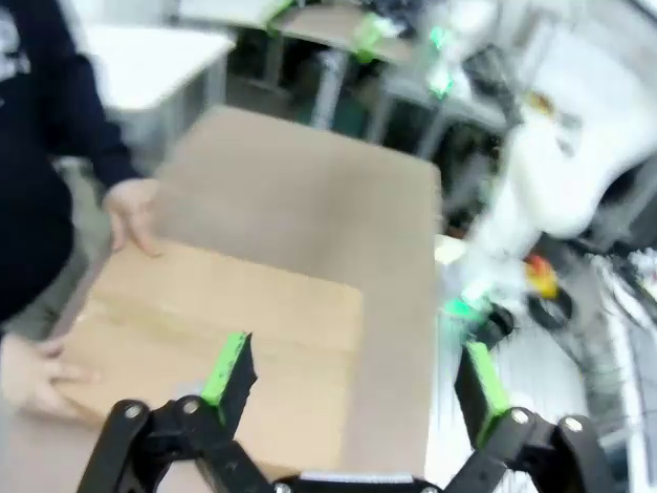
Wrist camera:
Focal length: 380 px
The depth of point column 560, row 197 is 572 mm.
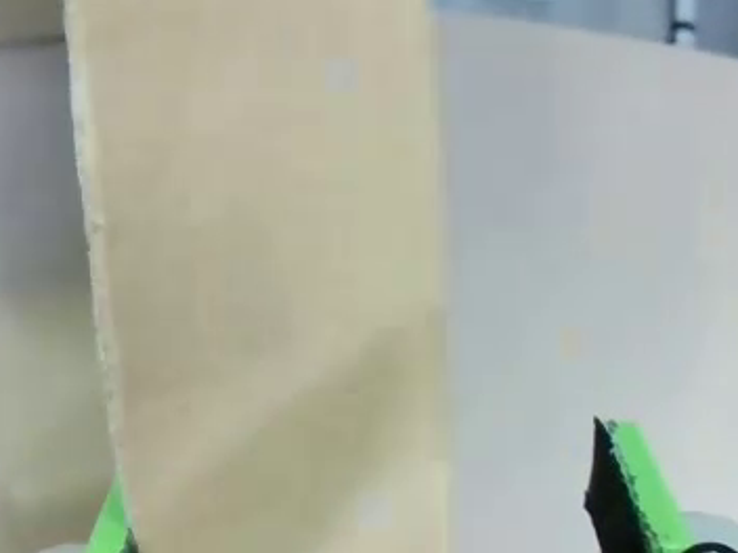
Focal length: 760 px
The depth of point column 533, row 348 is 376 mm.
